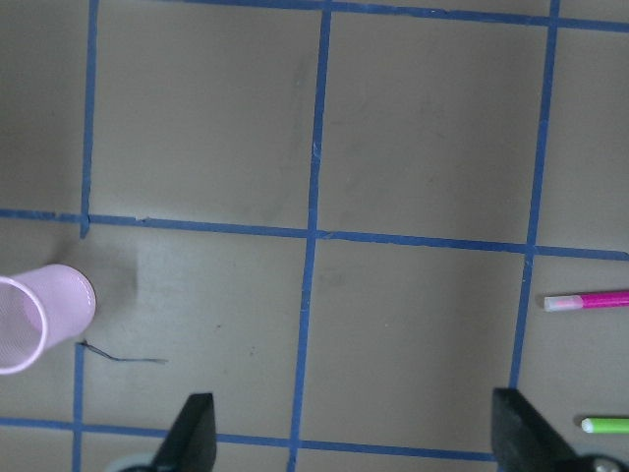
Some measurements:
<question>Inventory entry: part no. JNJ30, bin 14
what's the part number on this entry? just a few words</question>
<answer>Part no. JNJ30</answer>
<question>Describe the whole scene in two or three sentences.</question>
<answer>A flat gray surface is divided into squares by blue lines. A light pink cup lies on its side at the left edge, while a pink and a green pen-like item are partly in view at the right. Dark gripper fingers show along the bottom of the frame.</answer>
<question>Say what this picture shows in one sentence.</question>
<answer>A wrist or gripper camera looks down at a gray surface marked with a blue grid, with a pale pink cup lying on its side at the left and two pen-like items at the right.</answer>
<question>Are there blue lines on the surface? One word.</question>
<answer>Yes</answer>
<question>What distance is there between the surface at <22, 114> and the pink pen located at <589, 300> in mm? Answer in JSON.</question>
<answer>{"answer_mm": 640}</answer>
